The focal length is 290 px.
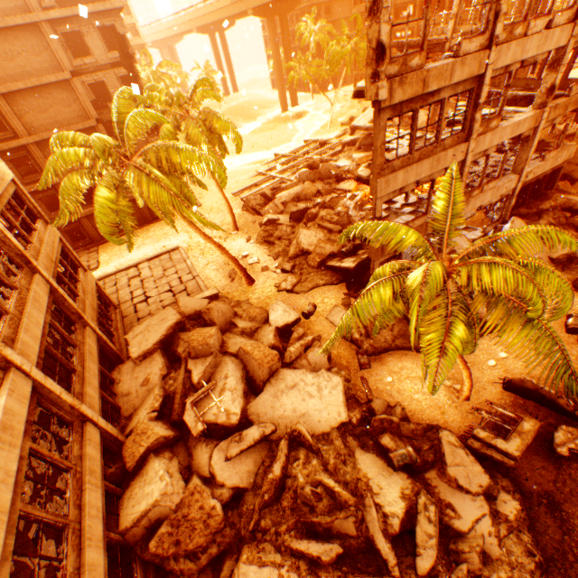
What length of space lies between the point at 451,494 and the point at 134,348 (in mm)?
13601

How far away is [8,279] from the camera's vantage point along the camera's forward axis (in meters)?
9.06

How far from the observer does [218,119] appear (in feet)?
66.3

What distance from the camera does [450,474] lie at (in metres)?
9.23

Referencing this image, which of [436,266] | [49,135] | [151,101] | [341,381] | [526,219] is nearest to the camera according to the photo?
[436,266]

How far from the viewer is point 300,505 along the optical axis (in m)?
8.90

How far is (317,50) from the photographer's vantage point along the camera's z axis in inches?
2502

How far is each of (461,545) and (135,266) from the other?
2386cm

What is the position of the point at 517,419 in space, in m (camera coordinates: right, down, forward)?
(8.38, 4.78, 10.58)

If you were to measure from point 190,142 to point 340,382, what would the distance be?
18.8m

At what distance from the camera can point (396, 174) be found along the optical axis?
36.0 feet

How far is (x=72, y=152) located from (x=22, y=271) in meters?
5.68

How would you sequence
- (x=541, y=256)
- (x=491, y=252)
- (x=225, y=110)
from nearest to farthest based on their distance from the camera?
(x=491, y=252)
(x=541, y=256)
(x=225, y=110)

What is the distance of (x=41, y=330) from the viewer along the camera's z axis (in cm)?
914

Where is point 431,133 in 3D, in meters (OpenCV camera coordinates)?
(11.57, -12.67, 23.50)

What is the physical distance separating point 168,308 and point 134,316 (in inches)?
205

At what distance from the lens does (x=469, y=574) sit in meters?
7.94

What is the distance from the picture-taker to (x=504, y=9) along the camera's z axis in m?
9.38

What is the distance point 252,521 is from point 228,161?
5068 cm

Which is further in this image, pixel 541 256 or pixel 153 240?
pixel 153 240

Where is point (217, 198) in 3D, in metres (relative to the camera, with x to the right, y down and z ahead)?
(-7.90, -9.98, 31.78)

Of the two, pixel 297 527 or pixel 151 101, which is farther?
pixel 151 101
